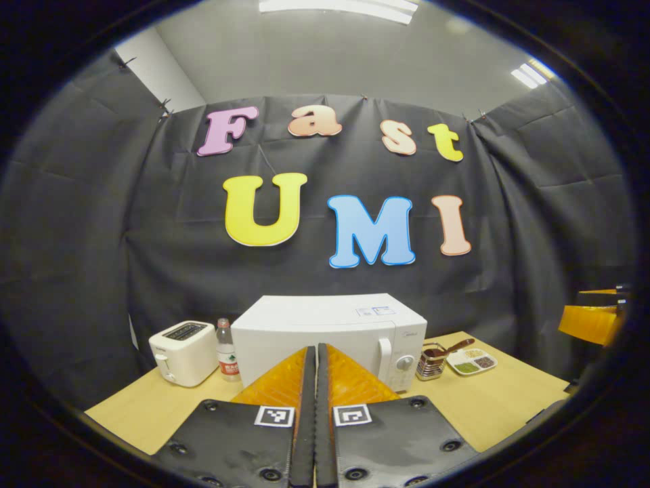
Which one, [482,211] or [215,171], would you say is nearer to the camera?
[215,171]

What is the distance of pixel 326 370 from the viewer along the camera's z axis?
0.347ft

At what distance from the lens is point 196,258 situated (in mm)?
772

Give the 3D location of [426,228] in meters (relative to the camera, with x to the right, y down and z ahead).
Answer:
(0.468, -0.084, 0.915)

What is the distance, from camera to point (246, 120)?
91.9 cm

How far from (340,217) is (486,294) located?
34.48 inches

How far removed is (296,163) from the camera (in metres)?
0.896

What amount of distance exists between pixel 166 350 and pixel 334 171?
976 mm

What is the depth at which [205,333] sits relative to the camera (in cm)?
55.2

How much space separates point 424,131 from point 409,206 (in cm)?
58.8

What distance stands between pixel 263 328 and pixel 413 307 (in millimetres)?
686

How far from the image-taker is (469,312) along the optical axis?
846mm

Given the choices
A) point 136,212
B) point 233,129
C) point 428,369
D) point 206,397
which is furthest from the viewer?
point 233,129

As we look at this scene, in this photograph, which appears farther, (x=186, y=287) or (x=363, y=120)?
(x=363, y=120)

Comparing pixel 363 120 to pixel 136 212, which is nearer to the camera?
pixel 136 212

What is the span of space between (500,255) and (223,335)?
1328 mm

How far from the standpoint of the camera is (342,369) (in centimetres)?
10.9

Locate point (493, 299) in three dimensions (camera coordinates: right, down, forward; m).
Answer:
(0.903, 0.323, 0.853)

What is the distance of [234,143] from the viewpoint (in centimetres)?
88.9

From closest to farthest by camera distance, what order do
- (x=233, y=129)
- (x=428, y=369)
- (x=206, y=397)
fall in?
(x=206, y=397)
(x=428, y=369)
(x=233, y=129)

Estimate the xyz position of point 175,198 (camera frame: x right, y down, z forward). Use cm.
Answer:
(-67.4, -24.0, 79.0)

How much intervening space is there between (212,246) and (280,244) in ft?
0.921

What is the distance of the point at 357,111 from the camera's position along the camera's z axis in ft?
3.191
